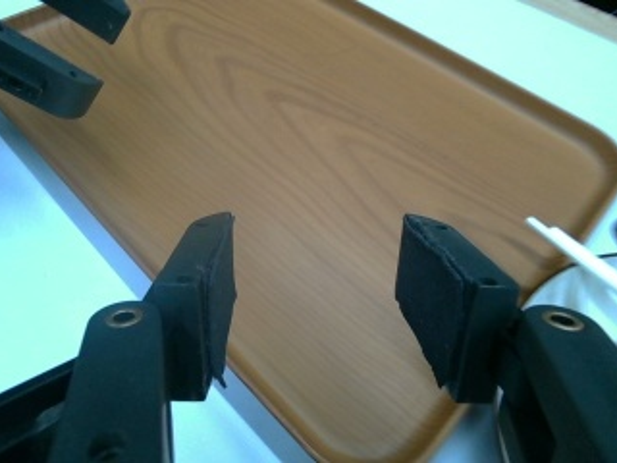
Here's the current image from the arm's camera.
camera distance pixel (396,218) minus pixel (226,336) (millimeters) ... 139
estimated 3D distance, pixel (315,307) to pixel (29,207) (millimeters) ... 162
pixel (58,220) depth from viewpoint (millimeters) ... 212
lens-to-pixel (315,307) distance (millimeters) ... 198
camera-to-pixel (29,207) distance (millimeters) ... 215
